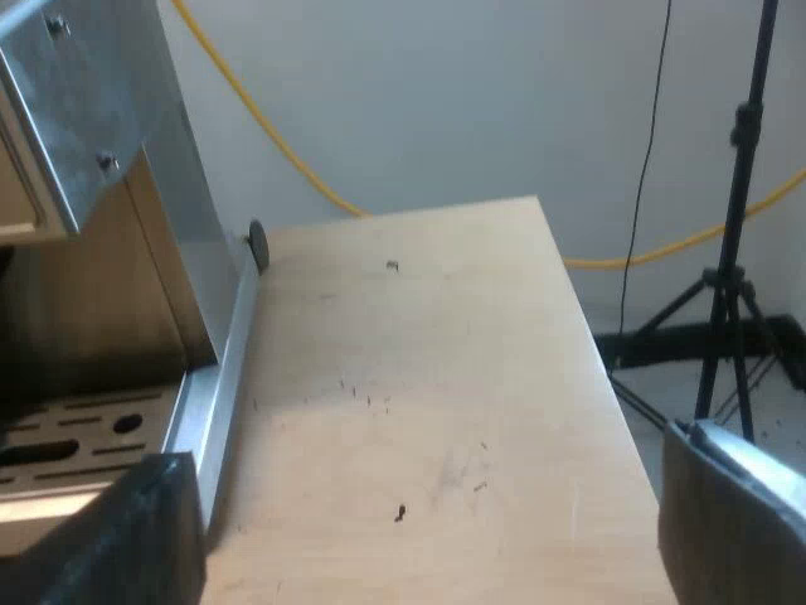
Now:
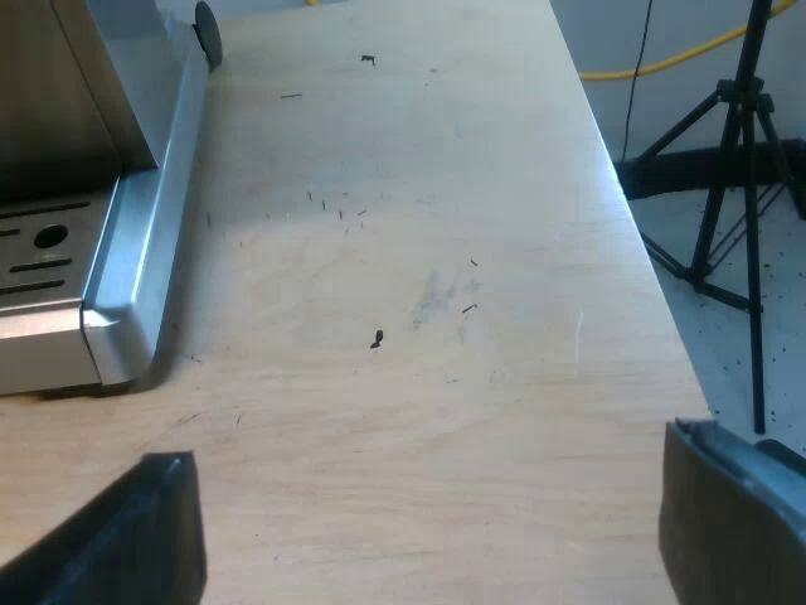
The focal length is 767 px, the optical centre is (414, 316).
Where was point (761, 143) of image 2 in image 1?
[747, 321]
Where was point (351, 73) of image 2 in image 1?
[378, 278]
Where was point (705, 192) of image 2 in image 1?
[700, 362]
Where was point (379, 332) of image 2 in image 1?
[402, 506]
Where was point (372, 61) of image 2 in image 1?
[396, 267]
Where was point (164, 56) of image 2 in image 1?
[226, 269]
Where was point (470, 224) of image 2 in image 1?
[480, 411]
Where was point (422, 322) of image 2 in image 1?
[439, 498]
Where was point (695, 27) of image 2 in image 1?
[679, 222]
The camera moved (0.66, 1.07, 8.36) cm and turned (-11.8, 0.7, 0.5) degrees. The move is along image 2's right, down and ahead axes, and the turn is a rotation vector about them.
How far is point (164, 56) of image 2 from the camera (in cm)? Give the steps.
In image 1: (226, 269)
Lens distortion: small
Without the rotation = (226, 269) rotated by (11.8, -0.7, -0.5) degrees = (208, 107)
Parallax in y = 107 - 56 = 51 px
Pixels from centre = 107 - 316 = -209 px
Depth = (focal length * move down - pixels from centre * move ahead) / parallax = (767 * 1.07 - (-209) * 8.36) / 51 = (820.69 - (-1747.24)) / 51 = 2567.93 / 51 = 50.4 cm
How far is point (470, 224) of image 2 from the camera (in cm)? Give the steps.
In image 1: (480, 411)
Lens distortion: small
Without the rotation = (480, 411) rotated by (11.8, -0.7, -0.5) degrees = (470, 252)
Parallax in y = 252 - 224 = 28 px
Pixels from centre = 252 - 316 = -64 px
Depth = (focal length * move down - pixels from centre * move ahead) / parallax = (767 * 1.07 - (-64) * 8.36) / 28 = (820.69 - (-535.04)) / 28 = 1355.73 / 28 = 48.4 cm
